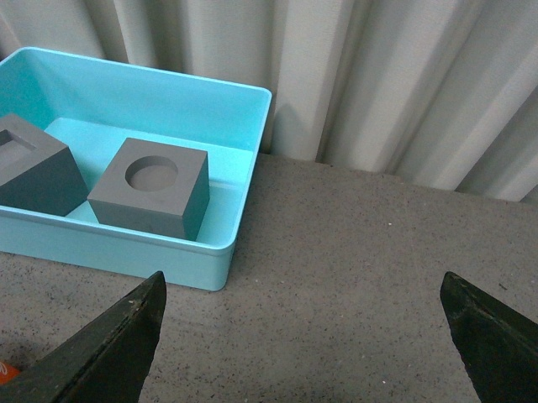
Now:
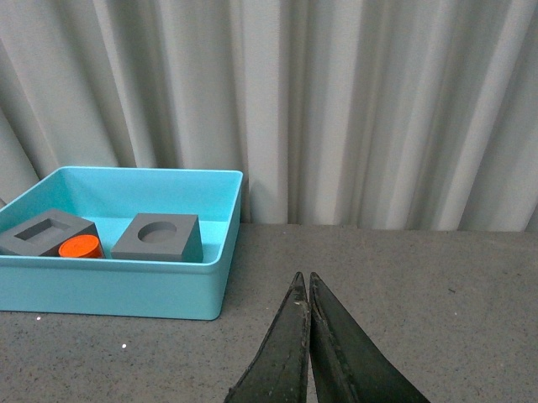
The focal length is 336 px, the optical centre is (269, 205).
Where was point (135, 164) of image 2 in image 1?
[126, 55]
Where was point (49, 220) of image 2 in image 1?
[6, 132]
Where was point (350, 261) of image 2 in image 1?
[387, 228]
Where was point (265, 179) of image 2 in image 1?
[299, 104]
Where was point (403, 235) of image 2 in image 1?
[454, 199]
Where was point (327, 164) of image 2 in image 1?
[386, 98]
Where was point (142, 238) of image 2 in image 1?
[131, 178]
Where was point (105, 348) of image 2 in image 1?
[84, 312]
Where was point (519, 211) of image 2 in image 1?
out of view
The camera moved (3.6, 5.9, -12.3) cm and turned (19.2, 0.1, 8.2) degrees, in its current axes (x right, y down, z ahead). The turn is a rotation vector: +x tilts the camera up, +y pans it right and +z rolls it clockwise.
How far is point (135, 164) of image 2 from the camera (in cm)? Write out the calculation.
Match in image 1: (126, 55)
Lens distortion: small
With the camera's turn undone = (126, 55) rotated by (-19.2, -0.1, -8.2) degrees = (125, 196)
Parallax in y = 196 - 164 = 32 px
Pixels from centre = 196 - 205 = -9 px
Depth = (focal length × move down - pixels from centre × move ahead) / parallax = (336 × 5.9 - (-9) × (-12.3)) / 32 = (1982.4 - 110.7) / 32 = 1871.7 / 32 = 58.5 cm
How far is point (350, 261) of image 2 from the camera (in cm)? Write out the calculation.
Match in image 1: (387, 228)
Lens distortion: small
With the camera's turn undone = (387, 228) rotated by (-19.2, -0.1, -8.2) degrees = (406, 329)
Parallax in y = 329 - 261 = 68 px
Pixels from centre = 329 - 205 = 124 px
Depth = (focal length × move down - pixels from centre × move ahead) / parallax = (336 × 5.9 - 124 × (-12.3)) / 68 = (1982.4 - (-1525.2)) / 68 = 3507.6 / 68 = 51.6 cm
